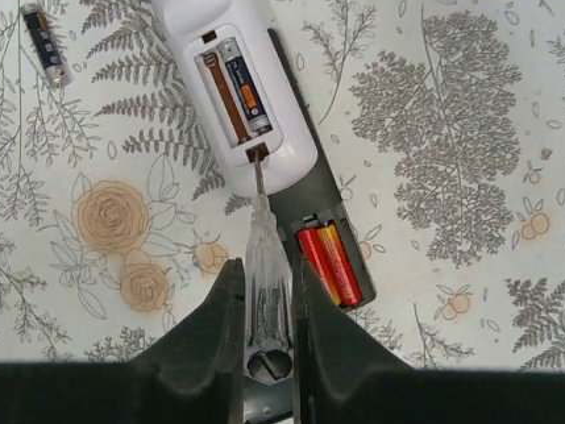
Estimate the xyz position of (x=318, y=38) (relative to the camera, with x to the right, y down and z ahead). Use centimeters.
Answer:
(1.8, -8.9, 26.6)

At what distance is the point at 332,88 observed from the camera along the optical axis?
26.8cm

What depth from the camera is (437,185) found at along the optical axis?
273 mm

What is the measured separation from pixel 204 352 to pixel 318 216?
18.6cm

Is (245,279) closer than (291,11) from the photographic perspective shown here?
Yes

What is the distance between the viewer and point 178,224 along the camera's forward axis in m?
0.275

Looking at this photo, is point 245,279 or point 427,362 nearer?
point 245,279

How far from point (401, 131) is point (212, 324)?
0.200 metres

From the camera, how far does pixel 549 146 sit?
0.271 meters

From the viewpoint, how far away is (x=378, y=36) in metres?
0.265

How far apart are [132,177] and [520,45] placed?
0.702 feet

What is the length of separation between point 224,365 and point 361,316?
0.213 meters

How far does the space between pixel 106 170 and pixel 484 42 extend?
0.683 ft

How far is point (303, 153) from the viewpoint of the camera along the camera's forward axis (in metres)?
0.235

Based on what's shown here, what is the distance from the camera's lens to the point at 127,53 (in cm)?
26.6

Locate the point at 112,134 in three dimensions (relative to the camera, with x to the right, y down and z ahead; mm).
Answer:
(-89, -41, 271)

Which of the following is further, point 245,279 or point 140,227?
point 140,227

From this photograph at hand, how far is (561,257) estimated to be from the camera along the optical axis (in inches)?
10.90

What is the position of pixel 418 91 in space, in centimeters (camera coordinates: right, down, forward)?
(7.0, -6.3, 26.8)

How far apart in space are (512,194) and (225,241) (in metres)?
0.154

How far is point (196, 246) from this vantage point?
10.89 inches
